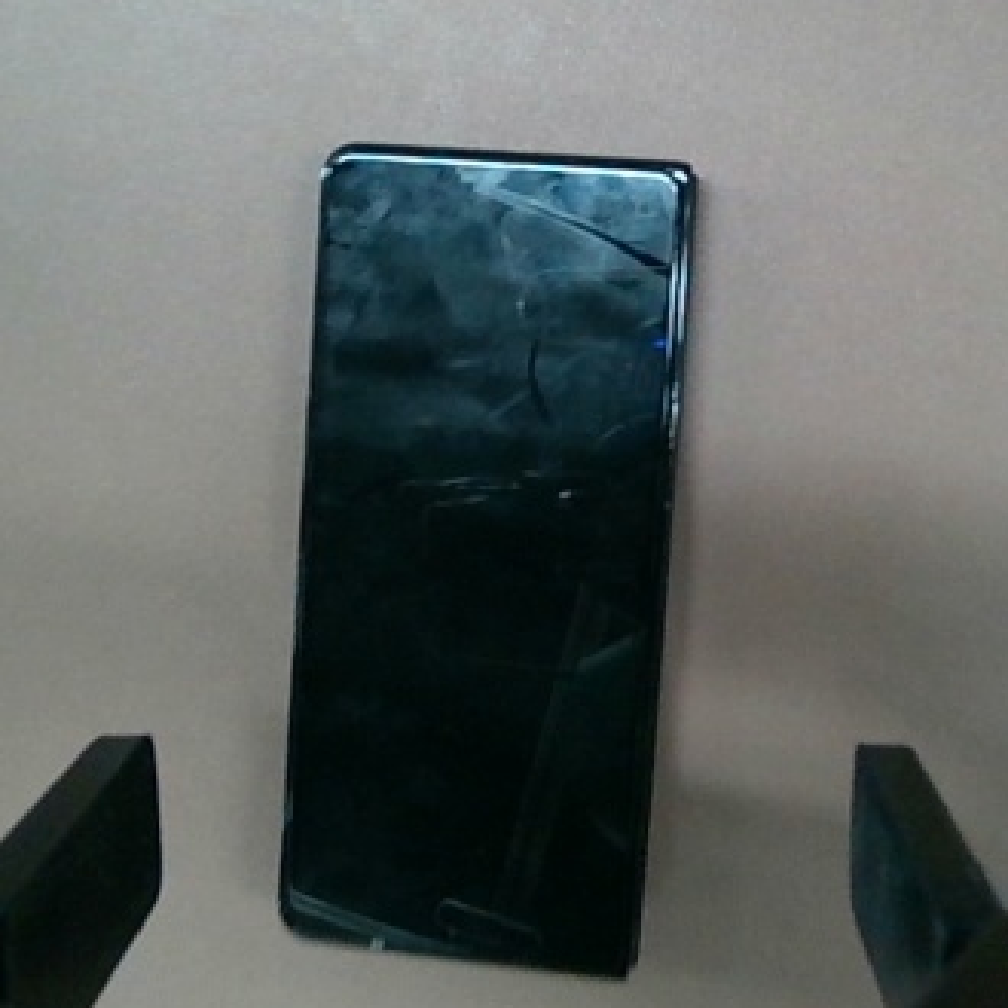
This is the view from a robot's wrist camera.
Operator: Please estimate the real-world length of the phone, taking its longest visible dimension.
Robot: 15.8 centimetres
